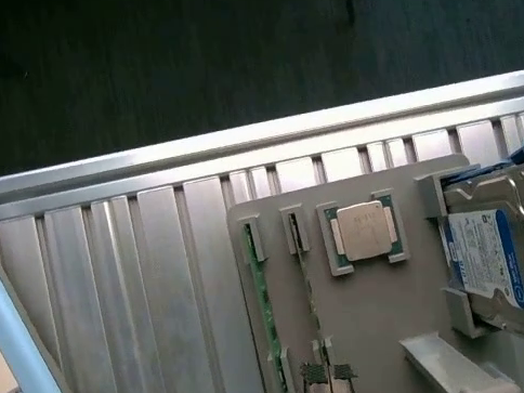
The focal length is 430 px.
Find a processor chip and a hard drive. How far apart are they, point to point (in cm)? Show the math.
Processor chip: at (364, 231), depth ≈ 34.0 cm
Hard drive: at (515, 240), depth ≈ 23.4 cm
Offset in the image plane ≈ 7.0 cm
Depth offset = 34.0 - 23.4 = 10.6 cm
Total distance = sqrt(offset in the image plane^2 + depth offset^2) = sqrt(7.0^2 + 10.6^2) = 12.7 cm
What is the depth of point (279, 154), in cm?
36.3
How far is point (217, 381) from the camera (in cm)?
35.3
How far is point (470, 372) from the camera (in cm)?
26.4
